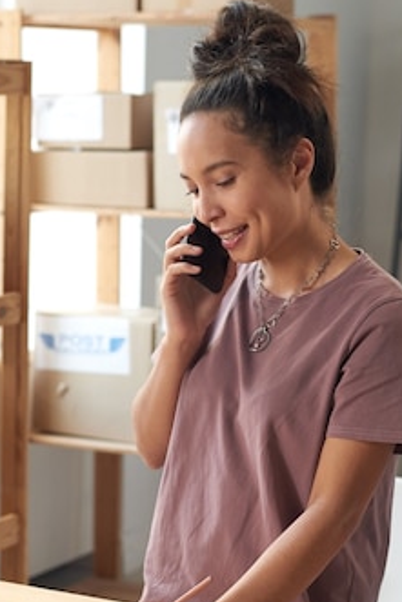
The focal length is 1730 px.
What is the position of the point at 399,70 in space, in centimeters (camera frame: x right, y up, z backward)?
(73, 85, -641)

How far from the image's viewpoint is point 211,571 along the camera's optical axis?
2.16m

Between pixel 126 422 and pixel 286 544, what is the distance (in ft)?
7.70

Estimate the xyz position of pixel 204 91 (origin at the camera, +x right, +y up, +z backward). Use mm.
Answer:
(4, 249, -2063)

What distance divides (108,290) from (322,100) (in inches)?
103

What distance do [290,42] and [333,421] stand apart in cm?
47

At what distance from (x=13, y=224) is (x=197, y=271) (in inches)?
70.5

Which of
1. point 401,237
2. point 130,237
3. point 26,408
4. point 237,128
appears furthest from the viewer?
point 401,237

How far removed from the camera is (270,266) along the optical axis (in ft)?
7.13

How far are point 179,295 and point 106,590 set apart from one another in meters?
2.67

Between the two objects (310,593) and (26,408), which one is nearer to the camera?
(310,593)

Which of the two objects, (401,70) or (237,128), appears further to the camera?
(401,70)

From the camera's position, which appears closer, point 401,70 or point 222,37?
point 222,37

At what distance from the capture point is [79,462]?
4963mm

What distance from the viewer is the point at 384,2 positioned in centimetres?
640

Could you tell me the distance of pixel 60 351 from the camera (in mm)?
4400

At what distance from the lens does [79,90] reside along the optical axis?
4.97m

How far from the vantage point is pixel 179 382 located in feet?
7.29

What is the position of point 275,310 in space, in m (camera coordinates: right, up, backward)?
(0.09, -0.01, -2.16)

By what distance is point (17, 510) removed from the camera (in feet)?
13.6

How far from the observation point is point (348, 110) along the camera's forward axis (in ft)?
20.5

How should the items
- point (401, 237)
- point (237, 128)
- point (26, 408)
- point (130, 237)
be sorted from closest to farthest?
point (237, 128) → point (26, 408) → point (130, 237) → point (401, 237)

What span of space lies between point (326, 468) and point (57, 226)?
3061mm
